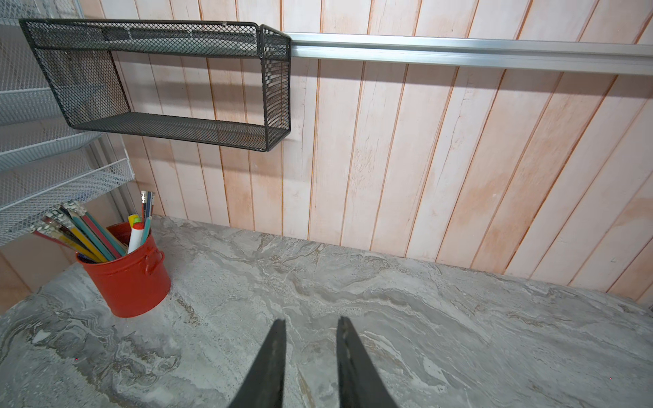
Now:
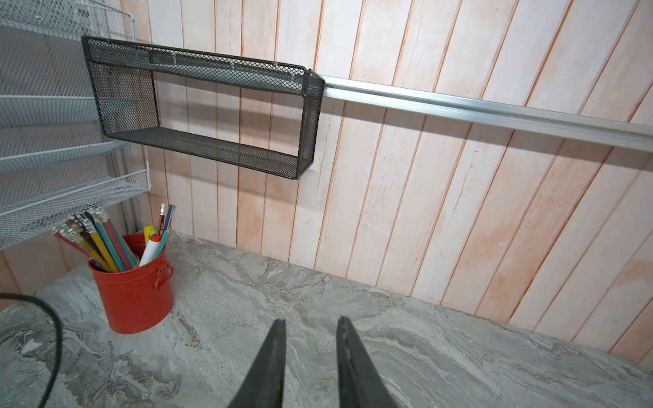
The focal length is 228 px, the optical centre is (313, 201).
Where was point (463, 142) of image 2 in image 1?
[450, 90]
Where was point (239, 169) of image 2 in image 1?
[220, 148]
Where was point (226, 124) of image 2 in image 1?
[199, 100]
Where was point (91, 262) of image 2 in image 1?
[78, 255]
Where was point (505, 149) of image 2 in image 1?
[496, 92]
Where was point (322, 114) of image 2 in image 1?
[295, 77]
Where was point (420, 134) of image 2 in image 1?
[403, 86]
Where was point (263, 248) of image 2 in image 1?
[255, 224]
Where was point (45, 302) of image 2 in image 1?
[50, 295]
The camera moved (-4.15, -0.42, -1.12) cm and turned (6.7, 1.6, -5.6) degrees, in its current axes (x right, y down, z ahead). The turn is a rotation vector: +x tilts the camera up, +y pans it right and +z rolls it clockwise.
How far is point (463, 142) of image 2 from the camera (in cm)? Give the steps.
Same point in image 1: (450, 90)
Lens distortion: small, but non-square pixels can throw off triangulation
Estimated depth: about 40.7 cm
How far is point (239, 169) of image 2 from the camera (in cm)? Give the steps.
Same point in image 1: (220, 148)
Lens distortion: small
Corrected for the turn = (220, 148) rotated by (-6.7, -1.6, 5.6) degrees = (219, 166)
Shift in x = 219 - 239 = -20 px
Pixels from centre = 219 - 313 = -94 px
Depth = (focal length * move right - pixels from centre * move ahead) / shift = (228 * (-4.15) - (-94) * (-1.12)) / (-20) = (-946.2 - 105.28) / (-20) = -1051.48 / (-20) = 52.6 cm
